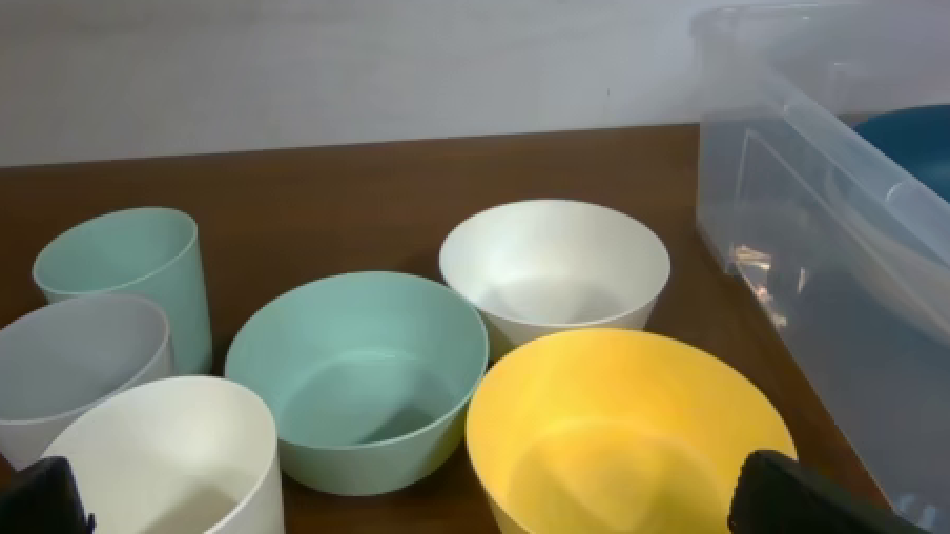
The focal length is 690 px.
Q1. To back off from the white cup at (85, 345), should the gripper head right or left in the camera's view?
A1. Right

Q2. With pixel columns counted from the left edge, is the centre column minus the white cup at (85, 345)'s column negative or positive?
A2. Positive

